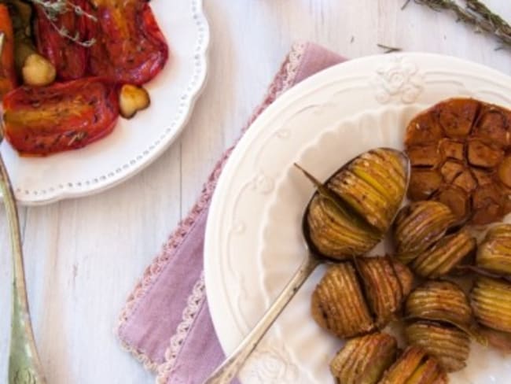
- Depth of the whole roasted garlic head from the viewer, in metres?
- 0.585 m.
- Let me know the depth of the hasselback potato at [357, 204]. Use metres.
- 0.561 m.
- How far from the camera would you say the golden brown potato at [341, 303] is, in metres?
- 0.555 m.
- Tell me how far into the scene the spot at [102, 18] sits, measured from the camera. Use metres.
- 0.616 m.
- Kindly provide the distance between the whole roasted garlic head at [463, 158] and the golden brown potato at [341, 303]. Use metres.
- 0.102 m.
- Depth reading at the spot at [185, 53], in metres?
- 0.625 m.
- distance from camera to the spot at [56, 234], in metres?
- 0.615 m.
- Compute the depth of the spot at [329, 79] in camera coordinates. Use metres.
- 0.599 m.
